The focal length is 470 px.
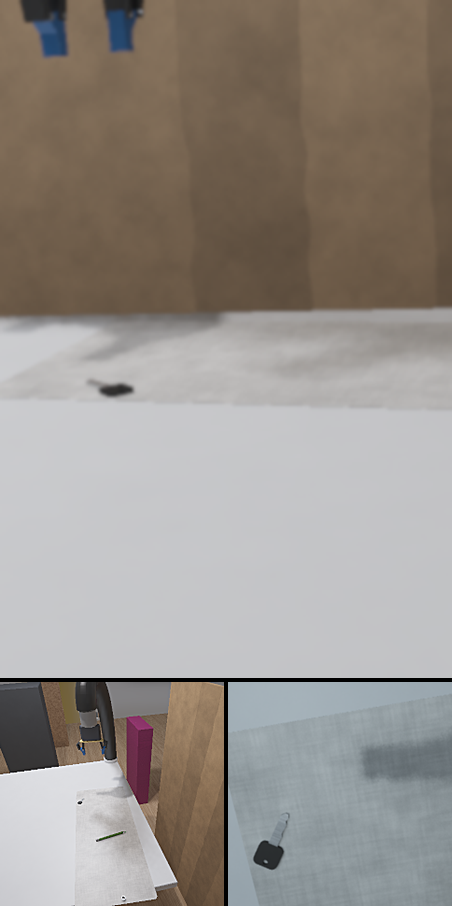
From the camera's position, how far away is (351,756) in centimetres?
36.4

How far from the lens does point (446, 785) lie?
1.200 ft

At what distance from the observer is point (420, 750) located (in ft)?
1.18

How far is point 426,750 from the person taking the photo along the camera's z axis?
1.179ft

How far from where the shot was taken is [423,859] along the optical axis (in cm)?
38.4

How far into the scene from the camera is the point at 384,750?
36.1 centimetres
